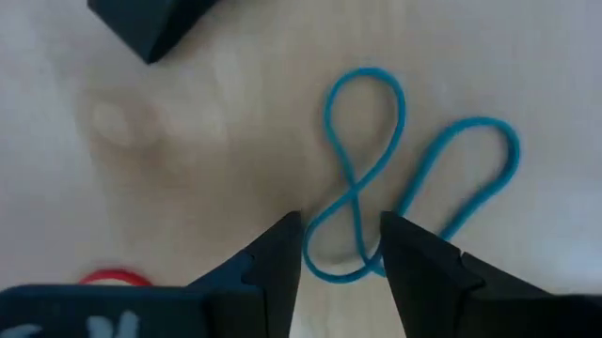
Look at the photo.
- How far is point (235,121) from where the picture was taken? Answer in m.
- 0.091 meters.
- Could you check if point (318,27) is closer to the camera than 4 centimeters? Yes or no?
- No.
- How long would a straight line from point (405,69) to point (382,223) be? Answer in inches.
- 2.0 inches.
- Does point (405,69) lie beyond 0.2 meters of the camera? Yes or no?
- No.
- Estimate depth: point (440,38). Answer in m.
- 0.088 meters.
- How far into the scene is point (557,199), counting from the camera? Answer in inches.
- 4.1 inches.
